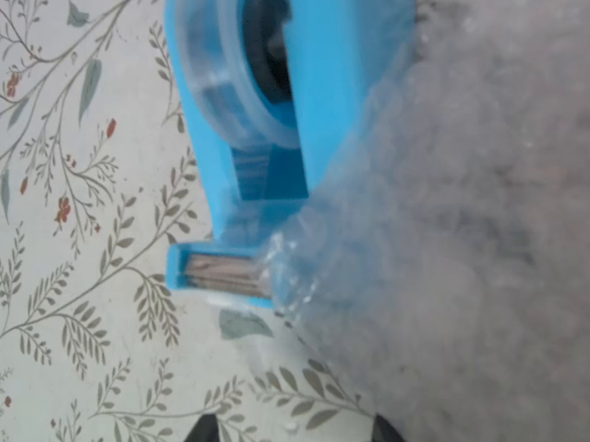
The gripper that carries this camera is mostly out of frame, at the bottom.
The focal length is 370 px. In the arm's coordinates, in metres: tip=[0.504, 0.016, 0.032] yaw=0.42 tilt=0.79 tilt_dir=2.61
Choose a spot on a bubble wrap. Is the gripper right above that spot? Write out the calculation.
Bubble wrap: at (552, 260)
Where the gripper would land: (326, 420)
Offset right in the image: about 0.058 m
Offset up in the image: about 0.042 m
Image right, in the arm's axes = (cos(yaw), sin(yaw)) = (cos(0.42), sin(0.42)) = (0.913, 0.408)
Image up, in the arm's axes = (-sin(yaw), cos(yaw)) = (-0.408, 0.913)
Move = offset right * image right + offset up * image up = 0.058 * (0.913, 0.408) + 0.042 * (-0.408, 0.913) = (0.036, 0.062) m
Goal = tip + move = (0.504, 0.016) + (0.036, 0.062) = (0.540, 0.078) m
Distance to move = sqrt(0.036^2 + 0.062^2) = 0.072 m
Lined up (within 0.02 m)? 0.072 >= 0.02, so no
